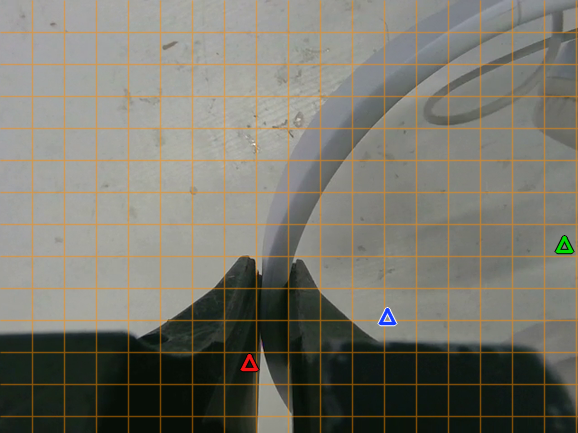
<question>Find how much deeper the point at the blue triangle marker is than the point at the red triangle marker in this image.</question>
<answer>0.204 metres</answer>
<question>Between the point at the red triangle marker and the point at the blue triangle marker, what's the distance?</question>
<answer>0.226 metres</answer>
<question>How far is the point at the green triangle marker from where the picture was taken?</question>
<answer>0.274 metres</answer>
